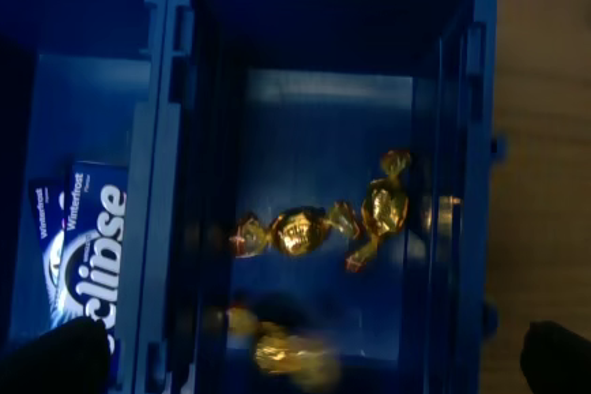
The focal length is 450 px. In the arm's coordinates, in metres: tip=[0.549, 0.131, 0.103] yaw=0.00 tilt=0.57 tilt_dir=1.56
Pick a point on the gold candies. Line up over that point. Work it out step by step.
Gold candies: at (311, 229)
Where the gripper would land: (320, 266)
Offset right in the picture ≈ -0.005 m
Offset up in the picture ≈ 0.018 m
Picture right, in the arm's axes = (cos(yaw), sin(yaw)) = (cos(0.00), sin(0.00)) = (1.000, 0.000)
Picture up, in the arm's axes = (-sin(yaw), cos(yaw)) = (0.000, 1.000)
Move = offset right × picture right + offset up × picture up = -0.005 × (1.000, 0.000) + 0.018 × (0.000, 1.000) = (-0.005, 0.018) m
Target = tip + move = (0.549, 0.131) + (-0.005, 0.018) = (0.544, 0.149) m
Length of the move = √((-0.005)² + 0.018²) = 0.019 m
Lined up before moving (within 0.02 m)? 0.019 < 0.02, so yes
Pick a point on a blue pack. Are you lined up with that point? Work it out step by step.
Blue pack: at (85, 255)
Where the gripper would land: (320, 266)
Offset right in the picture ≈ -0.085 m
Offset up in the picture ≈ 0.007 m
Picture right, in the arm's axes = (cos(yaw), sin(yaw)) = (cos(0.00), sin(0.00)) = (1.000, 0.000)
Picture up, in the arm's axes = (-sin(yaw), cos(yaw)) = (0.000, 1.000)
Move = offset right × picture right + offset up × picture up = -0.085 × (1.000, 0.000) + 0.007 × (0.000, 1.000) = (-0.085, 0.007) m
Target = tip + move = (0.549, 0.131) + (-0.085, 0.007) = (0.464, 0.138) m
Length of the move = √((-0.085)² + 0.007²) = 0.085 m
Lined up (within 0.02 m)? 0.085 ≥ 0.02, so no
